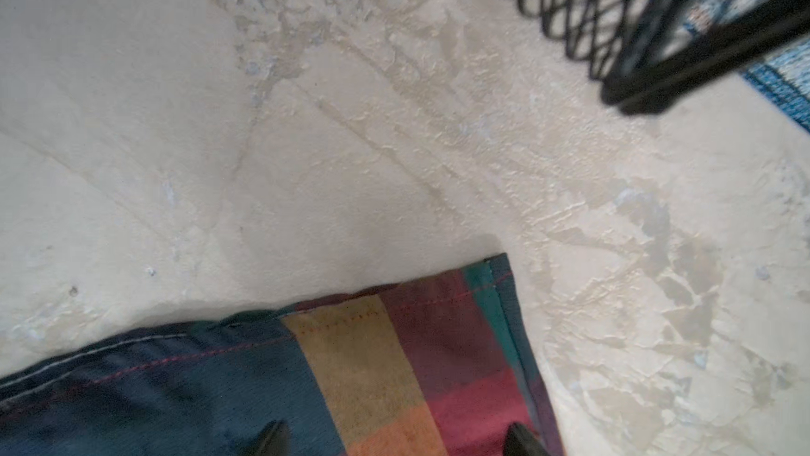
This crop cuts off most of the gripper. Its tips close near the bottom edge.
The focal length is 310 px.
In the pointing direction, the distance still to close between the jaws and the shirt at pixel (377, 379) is 0.028 metres.
